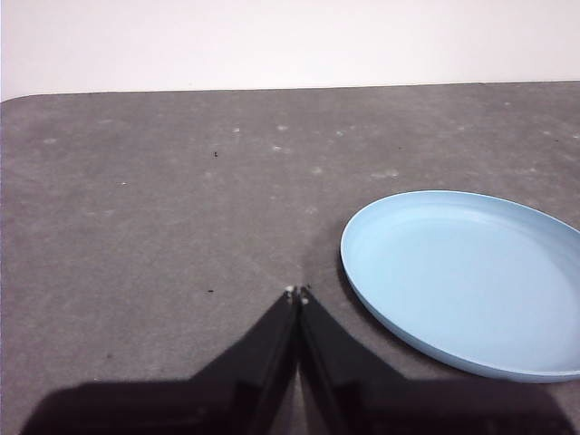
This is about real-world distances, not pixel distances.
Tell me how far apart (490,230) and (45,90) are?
0.703m

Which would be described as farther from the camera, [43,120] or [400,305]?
[43,120]

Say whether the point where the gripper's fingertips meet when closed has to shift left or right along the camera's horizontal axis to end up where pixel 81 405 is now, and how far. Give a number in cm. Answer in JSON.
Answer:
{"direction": "left", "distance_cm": 2.8}

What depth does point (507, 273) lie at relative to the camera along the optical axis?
1.047 feet

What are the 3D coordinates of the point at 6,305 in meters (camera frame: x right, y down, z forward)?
(-0.200, 0.060, 0.284)

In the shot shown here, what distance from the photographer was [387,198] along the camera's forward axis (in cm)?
37.0

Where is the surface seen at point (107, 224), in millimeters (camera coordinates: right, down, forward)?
(-170, 5, 371)

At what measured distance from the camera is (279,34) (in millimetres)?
698

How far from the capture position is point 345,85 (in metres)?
0.764

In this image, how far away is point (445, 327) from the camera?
27.2cm

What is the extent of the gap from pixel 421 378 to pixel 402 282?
8.1 cm

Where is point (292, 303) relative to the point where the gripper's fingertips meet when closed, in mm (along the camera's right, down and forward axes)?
(-1, -3, -16)

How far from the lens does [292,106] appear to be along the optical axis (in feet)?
2.193

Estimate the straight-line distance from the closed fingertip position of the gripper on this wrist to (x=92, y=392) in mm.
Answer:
82

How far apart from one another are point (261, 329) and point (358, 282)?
210 millimetres

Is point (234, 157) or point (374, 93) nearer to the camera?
point (234, 157)

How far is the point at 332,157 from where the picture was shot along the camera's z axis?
0.505 m

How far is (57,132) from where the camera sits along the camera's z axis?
0.547m

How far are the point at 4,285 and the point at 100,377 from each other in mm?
125

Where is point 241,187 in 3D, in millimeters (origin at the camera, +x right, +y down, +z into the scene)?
(-59, -33, 435)

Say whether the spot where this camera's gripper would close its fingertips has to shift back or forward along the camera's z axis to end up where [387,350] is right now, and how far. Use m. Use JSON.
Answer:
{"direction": "forward", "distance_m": 0.128}

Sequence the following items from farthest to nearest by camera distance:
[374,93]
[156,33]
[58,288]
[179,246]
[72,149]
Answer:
[374,93]
[156,33]
[72,149]
[179,246]
[58,288]

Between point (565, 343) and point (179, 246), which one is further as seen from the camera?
point (179, 246)

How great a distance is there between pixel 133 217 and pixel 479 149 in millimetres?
426

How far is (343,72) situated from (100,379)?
65.5 cm

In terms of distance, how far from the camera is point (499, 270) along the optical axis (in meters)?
0.321

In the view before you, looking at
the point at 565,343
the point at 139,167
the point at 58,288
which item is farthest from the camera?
the point at 139,167
